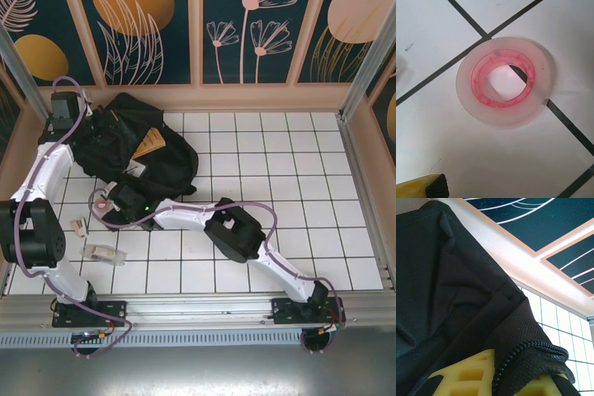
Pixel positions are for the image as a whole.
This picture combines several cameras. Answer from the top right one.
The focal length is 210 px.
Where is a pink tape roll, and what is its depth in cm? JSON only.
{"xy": [506, 81], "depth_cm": 12.2}
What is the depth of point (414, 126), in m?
0.119
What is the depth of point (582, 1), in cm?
13.6
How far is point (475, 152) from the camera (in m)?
0.110
